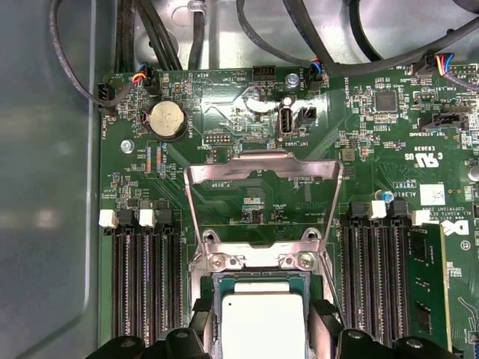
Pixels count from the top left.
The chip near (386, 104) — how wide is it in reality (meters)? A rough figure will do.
0.01

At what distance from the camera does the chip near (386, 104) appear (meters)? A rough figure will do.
0.16

